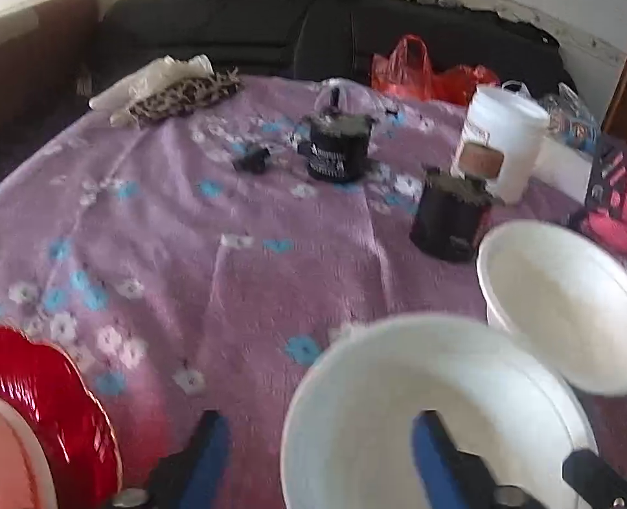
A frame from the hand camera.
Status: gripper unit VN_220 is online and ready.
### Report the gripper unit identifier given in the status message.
The gripper unit identifier is VN_220.

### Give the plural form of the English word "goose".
Geese

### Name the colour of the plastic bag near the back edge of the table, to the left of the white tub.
The plastic bag is red.

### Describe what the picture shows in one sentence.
A table with a purple floral cloth holds white bowls, a red scalloped dish, two dark containers, a white tub and some plastic bags, with gripper fingers at the bottom edge.

### closest to cam between the surface at (272, 460) and the surface at (542, 329)?
the surface at (272, 460)

### Find which of the purple floral tablecloth at (208, 279) and the surface at (77, 168) lies farther from the camera.
the surface at (77, 168)

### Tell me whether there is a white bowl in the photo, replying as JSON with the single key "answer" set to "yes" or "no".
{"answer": "yes"}

